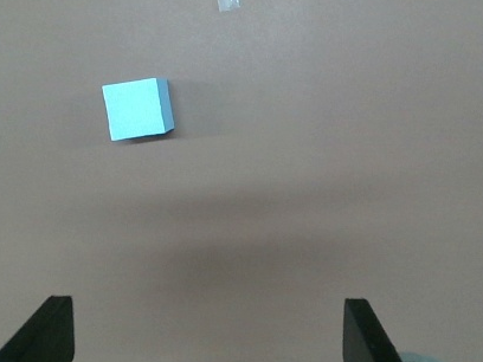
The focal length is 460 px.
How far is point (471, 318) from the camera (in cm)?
56.9
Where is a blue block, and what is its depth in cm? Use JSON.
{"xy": [139, 107], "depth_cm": 49.6}
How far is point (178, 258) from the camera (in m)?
0.567
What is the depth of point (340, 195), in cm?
55.6
